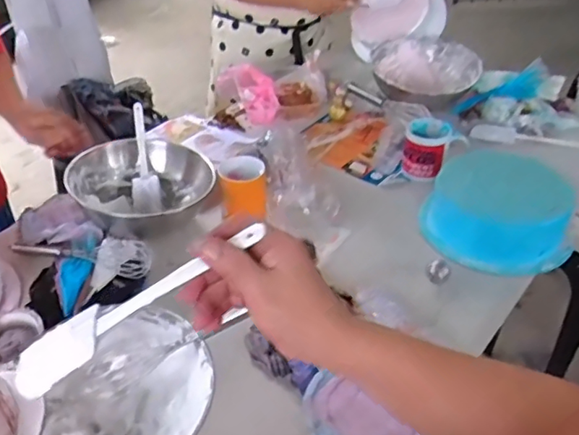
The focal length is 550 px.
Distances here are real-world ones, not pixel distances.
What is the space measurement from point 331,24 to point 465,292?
963 mm

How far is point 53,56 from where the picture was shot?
1.631m

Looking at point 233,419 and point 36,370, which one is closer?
point 36,370

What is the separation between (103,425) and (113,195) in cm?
43.8

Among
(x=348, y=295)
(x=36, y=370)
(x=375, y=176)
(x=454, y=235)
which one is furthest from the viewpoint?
(x=375, y=176)

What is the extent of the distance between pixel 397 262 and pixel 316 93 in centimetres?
43.4

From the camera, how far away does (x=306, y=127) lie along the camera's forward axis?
122.2 centimetres

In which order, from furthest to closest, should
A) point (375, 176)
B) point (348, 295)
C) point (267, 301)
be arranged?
point (375, 176) > point (348, 295) > point (267, 301)

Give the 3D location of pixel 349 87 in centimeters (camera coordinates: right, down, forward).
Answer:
(13.6, -29.9, 126.6)

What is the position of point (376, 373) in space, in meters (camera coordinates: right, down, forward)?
(0.056, 0.101, 0.365)

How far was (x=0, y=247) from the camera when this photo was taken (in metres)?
0.887

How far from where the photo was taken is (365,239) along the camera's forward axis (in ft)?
3.469

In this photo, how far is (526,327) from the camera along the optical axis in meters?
1.727

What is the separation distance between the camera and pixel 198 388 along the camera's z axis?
2.109 feet

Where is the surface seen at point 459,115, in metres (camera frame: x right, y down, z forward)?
(0.372, -0.225, 1.234)

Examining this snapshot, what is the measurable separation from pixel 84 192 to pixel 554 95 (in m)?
0.990

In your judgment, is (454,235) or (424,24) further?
(424,24)

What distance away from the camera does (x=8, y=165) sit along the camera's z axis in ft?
7.081

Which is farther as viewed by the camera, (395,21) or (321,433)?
(395,21)

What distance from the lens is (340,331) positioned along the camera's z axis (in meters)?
0.356

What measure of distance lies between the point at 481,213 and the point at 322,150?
39.1 cm

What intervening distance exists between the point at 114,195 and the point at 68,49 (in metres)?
0.940

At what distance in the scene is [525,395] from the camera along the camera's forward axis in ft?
1.189
